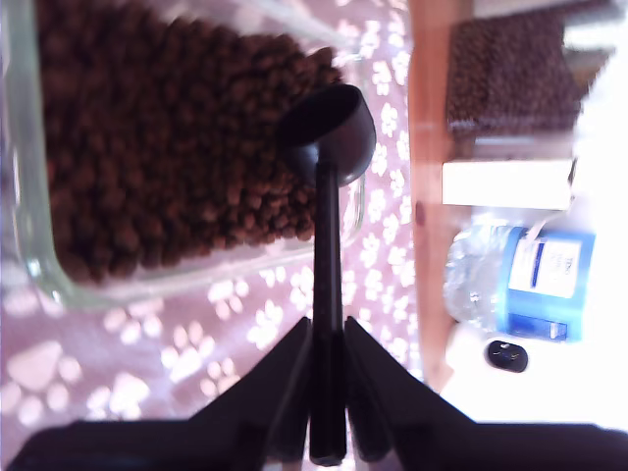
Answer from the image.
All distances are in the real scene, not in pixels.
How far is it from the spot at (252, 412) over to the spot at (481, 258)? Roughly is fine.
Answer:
58 cm
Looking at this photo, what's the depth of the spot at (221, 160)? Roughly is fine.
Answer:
20 cm
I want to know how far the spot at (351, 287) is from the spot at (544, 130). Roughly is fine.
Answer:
32 cm
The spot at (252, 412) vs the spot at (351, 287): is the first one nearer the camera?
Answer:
yes
